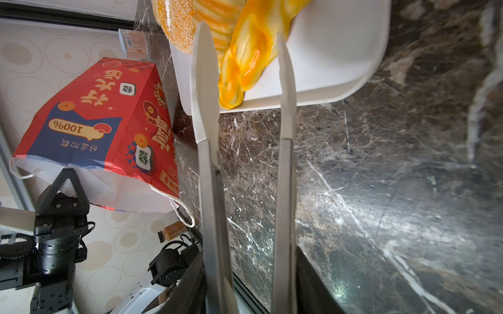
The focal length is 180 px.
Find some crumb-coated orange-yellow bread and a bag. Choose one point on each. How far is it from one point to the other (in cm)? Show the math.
Crumb-coated orange-yellow bread: pixel (179, 14), depth: about 21.8 cm
Bag: pixel (100, 130), depth: about 28.5 cm
Gap across the image: about 19.9 cm
Depth gap = 28.5 - 21.8 = 6.7 cm
Distance = sqrt(gap across the image^2 + depth gap^2) = sqrt(19.9^2 + 6.7^2) = 21.0 cm
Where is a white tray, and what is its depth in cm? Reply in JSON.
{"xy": [338, 38], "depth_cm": 13.1}
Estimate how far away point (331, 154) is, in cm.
16.1
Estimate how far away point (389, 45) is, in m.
0.111
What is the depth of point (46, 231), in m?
0.291
